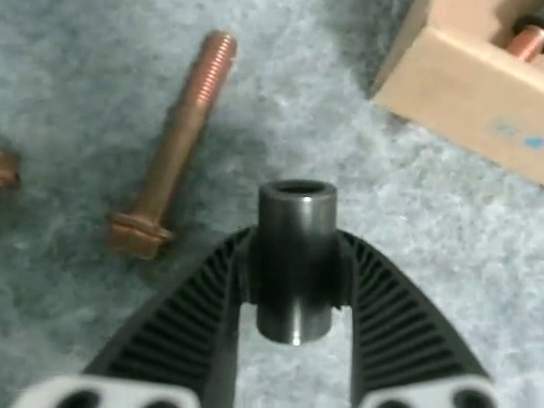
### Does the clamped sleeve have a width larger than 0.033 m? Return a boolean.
False

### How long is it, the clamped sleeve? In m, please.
Around 0.038 m

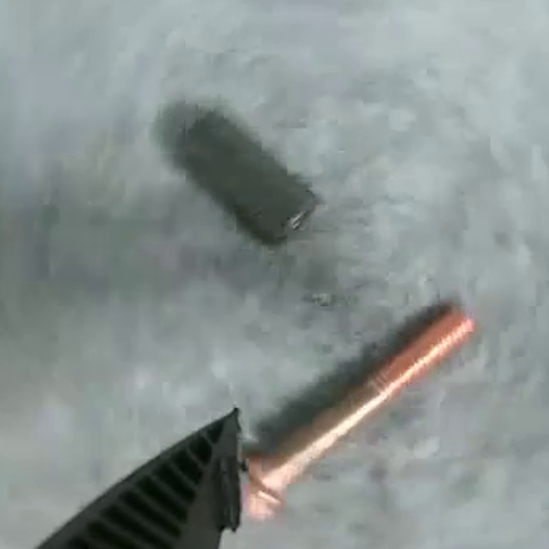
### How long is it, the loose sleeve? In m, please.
Around 0.047 m

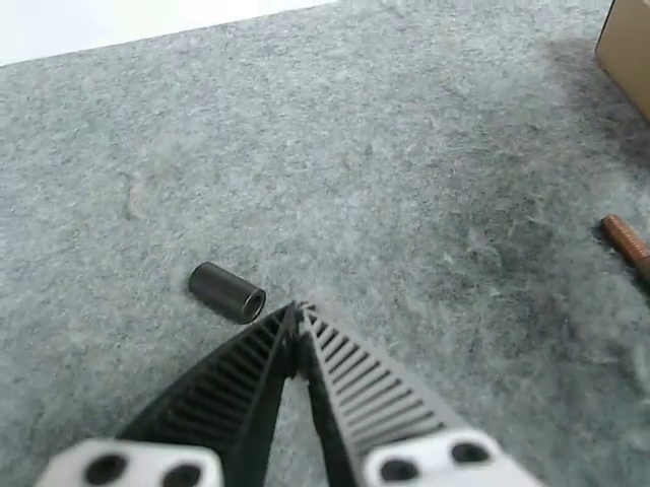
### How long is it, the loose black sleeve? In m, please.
Around 0.038 m

